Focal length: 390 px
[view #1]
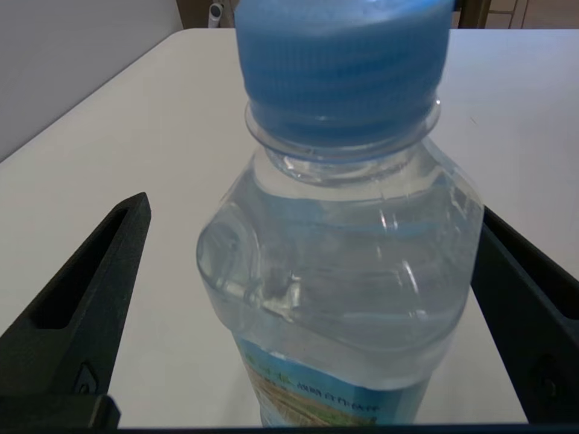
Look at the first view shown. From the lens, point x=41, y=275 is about 26.1 centimeters away.
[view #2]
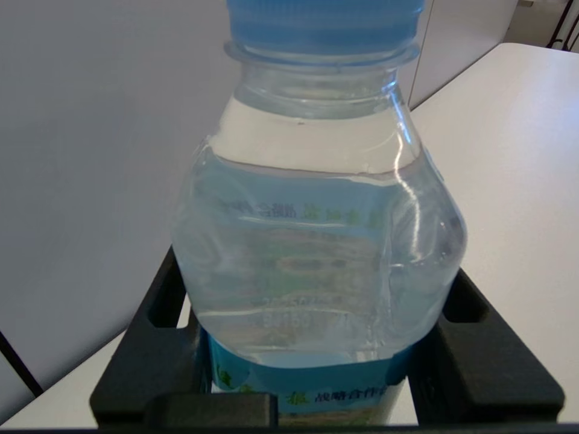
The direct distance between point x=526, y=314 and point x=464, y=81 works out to 40.7 centimeters.
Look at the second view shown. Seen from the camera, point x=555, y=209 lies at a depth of 31.6 centimeters.
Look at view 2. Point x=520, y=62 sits 61.4 centimeters from the camera.
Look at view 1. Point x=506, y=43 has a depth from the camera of 44.6 centimeters.
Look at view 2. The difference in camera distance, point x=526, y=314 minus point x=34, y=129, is 9.5 centimeters.
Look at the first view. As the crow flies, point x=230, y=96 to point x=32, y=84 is 20.1 centimeters.
